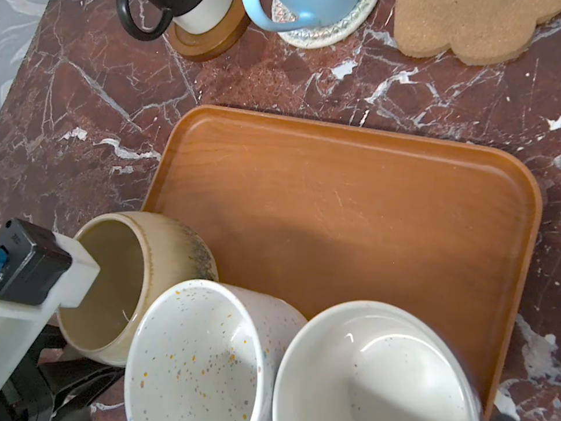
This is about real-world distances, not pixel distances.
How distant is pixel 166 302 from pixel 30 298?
0.066 meters

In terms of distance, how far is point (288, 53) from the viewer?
1.169 feet

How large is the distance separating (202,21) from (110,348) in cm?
29.9

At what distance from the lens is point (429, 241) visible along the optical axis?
0.252 metres

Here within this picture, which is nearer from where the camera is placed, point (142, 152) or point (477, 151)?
point (477, 151)

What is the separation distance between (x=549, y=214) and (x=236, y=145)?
239 millimetres

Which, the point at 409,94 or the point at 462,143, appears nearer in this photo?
the point at 462,143

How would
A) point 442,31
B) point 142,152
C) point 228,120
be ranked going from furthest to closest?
point 142,152 > point 228,120 > point 442,31

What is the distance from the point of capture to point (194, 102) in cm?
39.8

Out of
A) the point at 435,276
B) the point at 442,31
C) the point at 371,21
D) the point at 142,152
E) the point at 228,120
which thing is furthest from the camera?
the point at 142,152

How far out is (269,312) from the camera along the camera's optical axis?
21.1cm

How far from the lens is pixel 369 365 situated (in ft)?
0.797

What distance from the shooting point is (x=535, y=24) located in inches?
9.98

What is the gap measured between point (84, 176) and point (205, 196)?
0.615 ft

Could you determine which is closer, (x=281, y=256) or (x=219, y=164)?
(x=281, y=256)

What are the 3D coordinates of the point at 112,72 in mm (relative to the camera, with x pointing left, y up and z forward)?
(206, 159, 482)

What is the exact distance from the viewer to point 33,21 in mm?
665

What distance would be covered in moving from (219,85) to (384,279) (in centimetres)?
24.1

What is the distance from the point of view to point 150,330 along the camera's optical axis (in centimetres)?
22.6

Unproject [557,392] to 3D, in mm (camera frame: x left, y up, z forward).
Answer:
(-146, -90, 206)

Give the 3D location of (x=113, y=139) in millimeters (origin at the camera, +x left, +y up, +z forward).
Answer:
(189, 75, 445)

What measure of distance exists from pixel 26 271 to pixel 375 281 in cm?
20.1

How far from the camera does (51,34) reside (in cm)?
58.5
